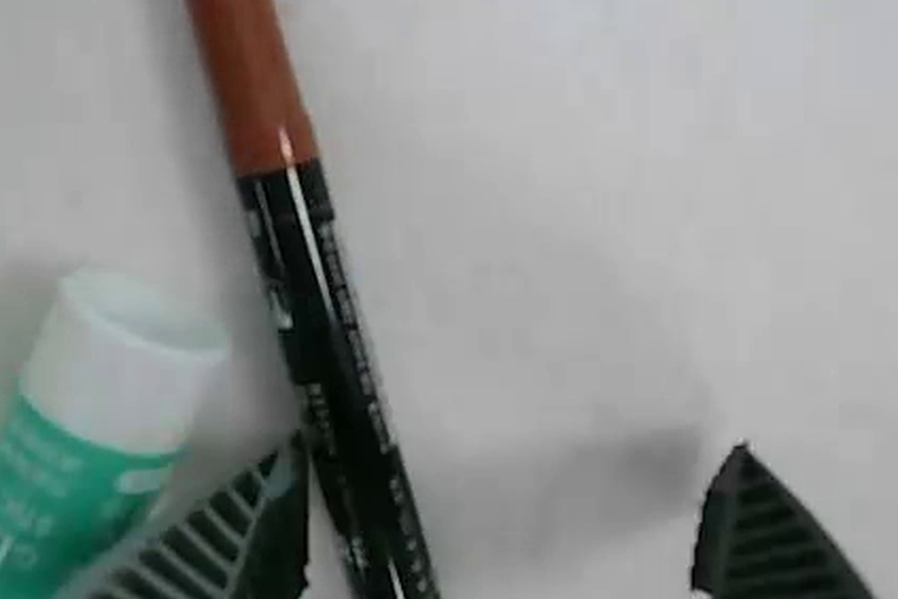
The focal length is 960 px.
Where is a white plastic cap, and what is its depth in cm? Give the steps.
Location: (119, 368)
Endpoints: (43, 328), (201, 403)
Apparent span = √((201 − 43)² + (403 − 328)²) = 175 px
Actual span ≈ 2.1 cm
Distance from the camera = focal length × actual span / apparent span = 960 × 2.1 / 175 = 11.5 cm
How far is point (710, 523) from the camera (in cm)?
11.2
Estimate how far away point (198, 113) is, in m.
0.123
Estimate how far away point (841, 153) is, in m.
0.127
